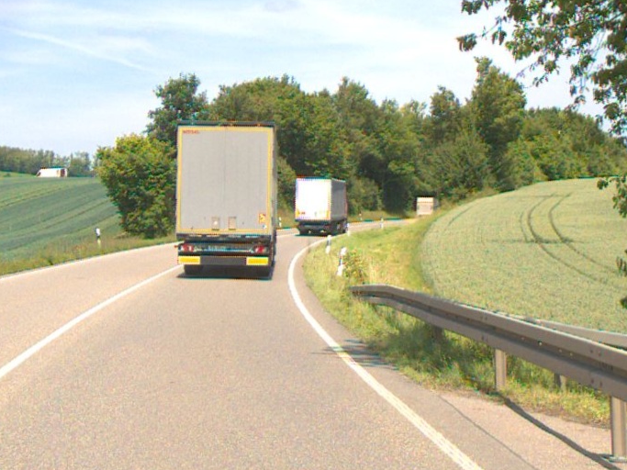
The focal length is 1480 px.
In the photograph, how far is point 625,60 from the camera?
17.3 meters

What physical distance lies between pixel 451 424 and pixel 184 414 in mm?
2087

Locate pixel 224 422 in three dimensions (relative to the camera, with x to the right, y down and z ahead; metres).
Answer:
(-0.67, 1.35, 11.21)

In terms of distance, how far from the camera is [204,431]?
1086 cm

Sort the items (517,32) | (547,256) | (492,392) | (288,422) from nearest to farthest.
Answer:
(288,422) < (492,392) < (517,32) < (547,256)

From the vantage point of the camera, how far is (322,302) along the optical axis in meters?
28.6

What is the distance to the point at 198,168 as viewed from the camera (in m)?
38.0

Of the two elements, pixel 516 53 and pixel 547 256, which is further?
pixel 547 256

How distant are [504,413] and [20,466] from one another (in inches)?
184

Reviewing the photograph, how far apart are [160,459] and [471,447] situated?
2265 mm

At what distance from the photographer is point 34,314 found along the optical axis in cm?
2392

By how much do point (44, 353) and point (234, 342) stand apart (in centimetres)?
292

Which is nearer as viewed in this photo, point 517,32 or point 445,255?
point 517,32

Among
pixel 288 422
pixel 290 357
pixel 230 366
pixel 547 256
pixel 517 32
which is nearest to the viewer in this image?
pixel 288 422

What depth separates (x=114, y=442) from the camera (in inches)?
399

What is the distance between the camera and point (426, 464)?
9518 mm

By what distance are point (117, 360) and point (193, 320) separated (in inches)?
256

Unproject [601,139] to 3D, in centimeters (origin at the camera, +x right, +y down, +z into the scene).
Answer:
(376, -120, 1971)

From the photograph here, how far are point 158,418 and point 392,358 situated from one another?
608 cm

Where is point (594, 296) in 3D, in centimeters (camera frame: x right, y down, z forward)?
(1024, 213, 5520)

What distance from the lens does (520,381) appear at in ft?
47.0

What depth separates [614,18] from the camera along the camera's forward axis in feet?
60.2
